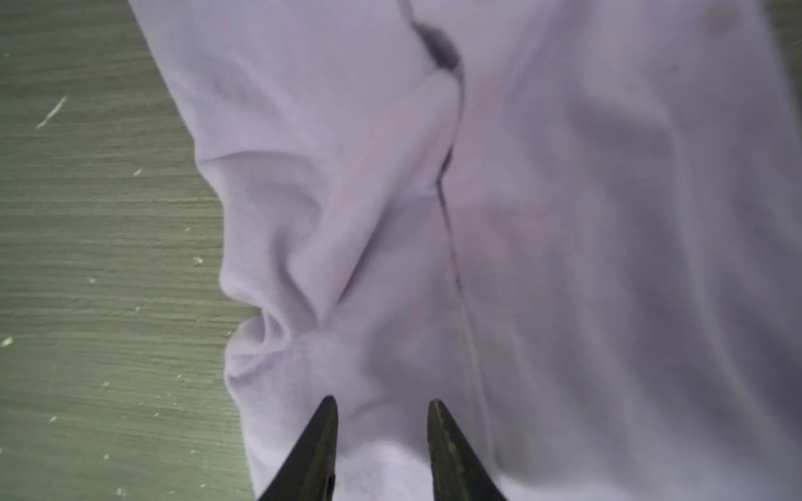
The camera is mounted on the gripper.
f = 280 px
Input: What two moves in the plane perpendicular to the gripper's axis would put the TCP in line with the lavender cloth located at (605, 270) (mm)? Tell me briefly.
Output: It's 86 mm right and 34 mm up.
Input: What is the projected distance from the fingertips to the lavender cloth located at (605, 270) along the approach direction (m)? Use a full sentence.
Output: For the fingertips to be even with the lavender cloth located at (605, 270), the arm must advance 0.030 m.
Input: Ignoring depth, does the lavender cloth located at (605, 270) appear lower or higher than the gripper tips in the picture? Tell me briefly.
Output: In the picture, the lavender cloth located at (605, 270) appears higher than the gripper tips.
